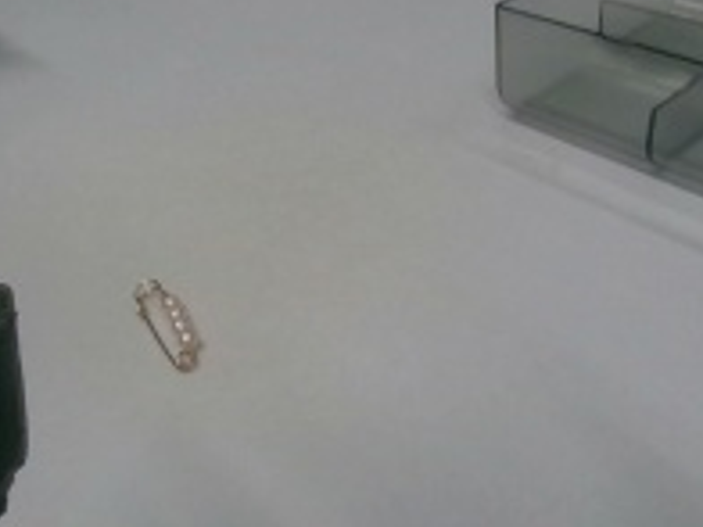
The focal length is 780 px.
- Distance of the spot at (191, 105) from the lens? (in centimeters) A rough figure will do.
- 33 cm
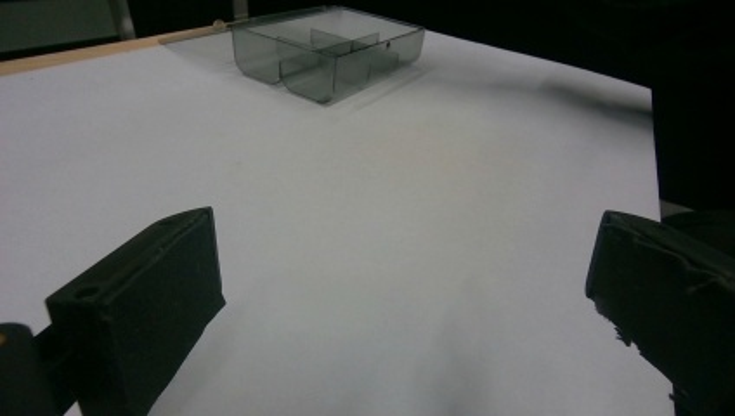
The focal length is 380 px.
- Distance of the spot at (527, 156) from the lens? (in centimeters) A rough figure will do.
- 31 cm
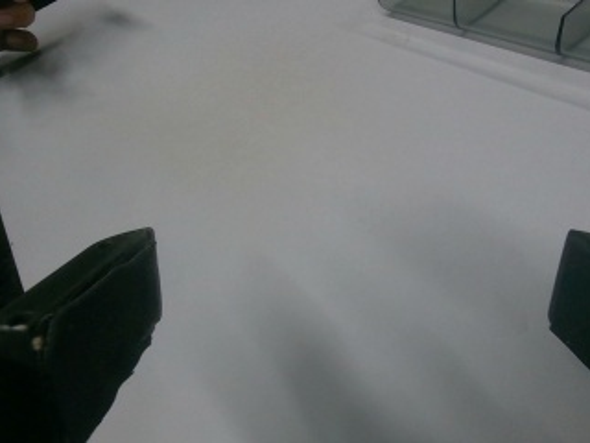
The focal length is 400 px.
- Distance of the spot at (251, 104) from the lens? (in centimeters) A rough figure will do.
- 25 cm
